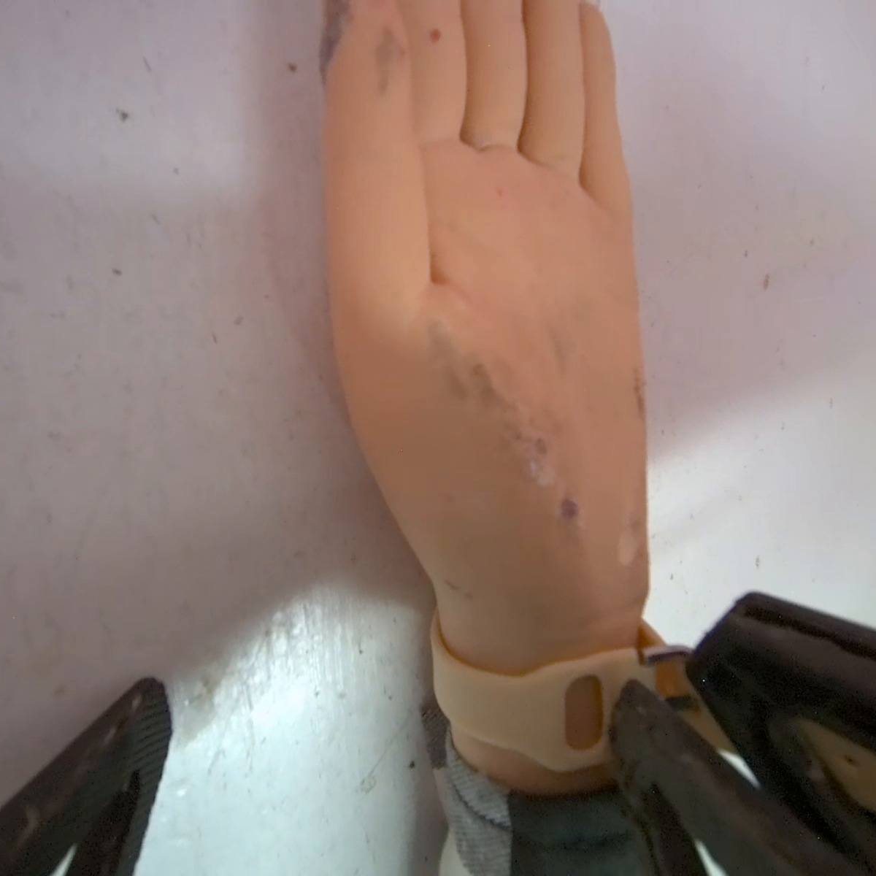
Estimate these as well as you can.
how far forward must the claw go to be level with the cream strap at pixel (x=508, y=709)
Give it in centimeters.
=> 0.9 centimeters
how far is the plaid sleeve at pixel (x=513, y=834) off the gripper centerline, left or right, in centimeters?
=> 3.1 centimeters to the right
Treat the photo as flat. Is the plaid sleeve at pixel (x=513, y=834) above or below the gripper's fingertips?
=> below
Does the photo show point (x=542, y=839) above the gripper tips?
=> no
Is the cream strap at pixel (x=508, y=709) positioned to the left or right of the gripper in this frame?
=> right
